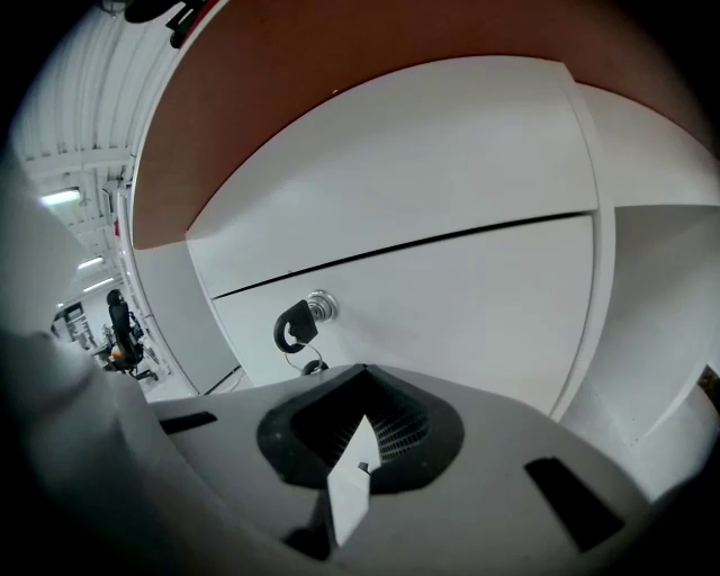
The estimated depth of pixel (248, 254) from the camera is 116 mm.
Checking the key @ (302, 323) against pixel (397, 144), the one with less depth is pixel (397, 144).
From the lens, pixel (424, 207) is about 69 mm away.
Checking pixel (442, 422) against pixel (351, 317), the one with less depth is pixel (442, 422).
